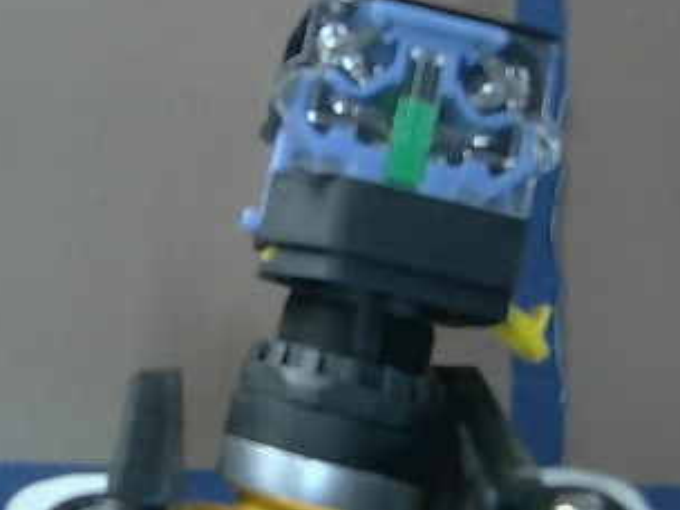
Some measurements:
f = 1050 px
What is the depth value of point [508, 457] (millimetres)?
132 millimetres.
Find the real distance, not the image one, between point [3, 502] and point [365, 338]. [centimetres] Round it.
8 centimetres.
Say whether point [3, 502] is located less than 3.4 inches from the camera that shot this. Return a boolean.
False
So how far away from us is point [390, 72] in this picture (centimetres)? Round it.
14 centimetres.
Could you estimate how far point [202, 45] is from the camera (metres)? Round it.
0.19 metres.
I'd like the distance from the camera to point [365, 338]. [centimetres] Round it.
13 centimetres.
